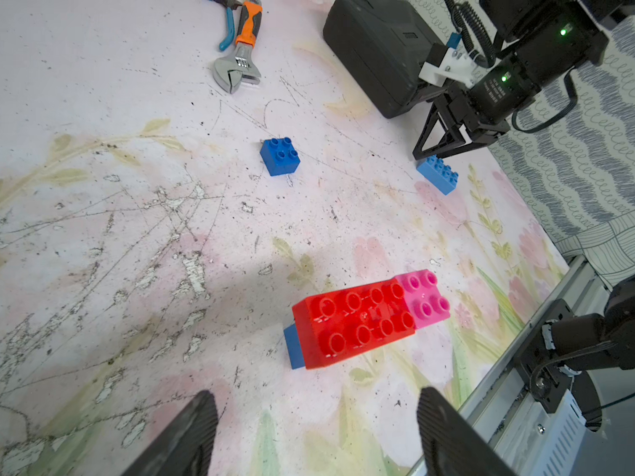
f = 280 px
Query: Suppose a laser rangefinder on the camera measures both. Which reflection returns sooner, the red brick @ (352, 323) or the loose blue square lego brick @ (280, 156)?
A) the red brick
B) the loose blue square lego brick
Result: A
Query: Scanning the photo from right to left, which object comes up first: the pink brick @ (423, 297) or the loose blue square lego brick @ (280, 156)?
A) the loose blue square lego brick
B) the pink brick
Result: B
Query: If I'm facing the camera, should I look to my left or right of the loose blue square lego brick @ (280, 156) to find the pink brick @ (423, 297)?
A) right
B) left
Result: B
Query: In a depth map coloured red for near and blue for far, would the loose blue square lego brick @ (280, 156) be bluer than the pink brick @ (423, 297)?
A) no
B) yes
Result: B
Query: If the image were displayed upside down on a monitor, which of the loose blue square lego brick @ (280, 156) or the pink brick @ (423, 297) would a viewer see further up the screen?
A) the loose blue square lego brick
B) the pink brick
Result: B
